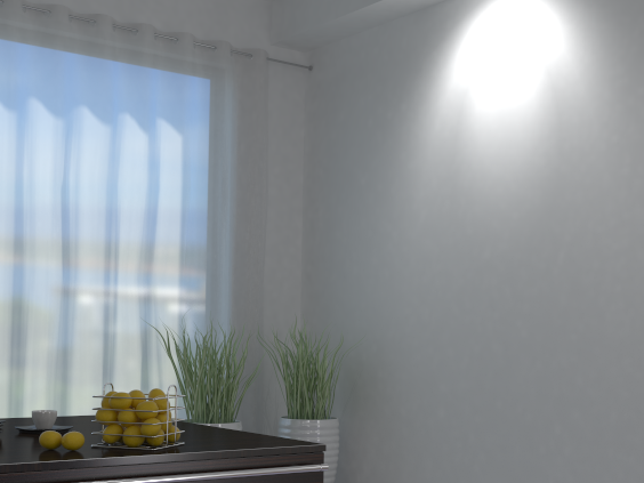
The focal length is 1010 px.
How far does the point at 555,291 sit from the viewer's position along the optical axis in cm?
531

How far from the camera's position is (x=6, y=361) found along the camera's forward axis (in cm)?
580

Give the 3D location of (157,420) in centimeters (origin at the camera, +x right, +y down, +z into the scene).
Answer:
(-45, 49, 275)

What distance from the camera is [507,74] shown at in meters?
5.72

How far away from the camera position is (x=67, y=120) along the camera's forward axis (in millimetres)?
6161

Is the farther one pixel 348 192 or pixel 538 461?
pixel 348 192

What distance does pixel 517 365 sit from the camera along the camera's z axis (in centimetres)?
548

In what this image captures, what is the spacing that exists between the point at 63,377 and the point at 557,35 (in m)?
3.44

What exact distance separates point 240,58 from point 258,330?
1869mm

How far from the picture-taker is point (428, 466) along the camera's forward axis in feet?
19.6

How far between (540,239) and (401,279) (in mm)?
1151

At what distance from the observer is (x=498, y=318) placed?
5.63 metres

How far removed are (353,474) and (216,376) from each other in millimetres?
1273

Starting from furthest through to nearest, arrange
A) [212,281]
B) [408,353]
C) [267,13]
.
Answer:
[267,13] > [212,281] > [408,353]

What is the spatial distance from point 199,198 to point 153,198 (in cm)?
35

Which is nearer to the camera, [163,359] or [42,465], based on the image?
[42,465]

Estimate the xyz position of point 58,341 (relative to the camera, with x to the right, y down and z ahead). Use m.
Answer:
(-1.56, 0.60, 6.01)

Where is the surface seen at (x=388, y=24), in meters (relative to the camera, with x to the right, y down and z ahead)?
(0.43, -1.39, 6.61)

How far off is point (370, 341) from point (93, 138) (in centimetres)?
215

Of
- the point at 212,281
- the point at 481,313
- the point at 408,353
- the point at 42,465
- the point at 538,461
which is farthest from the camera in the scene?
the point at 212,281

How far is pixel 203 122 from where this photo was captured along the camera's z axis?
6766mm

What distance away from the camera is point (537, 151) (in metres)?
5.49

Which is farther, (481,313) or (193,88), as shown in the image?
(193,88)
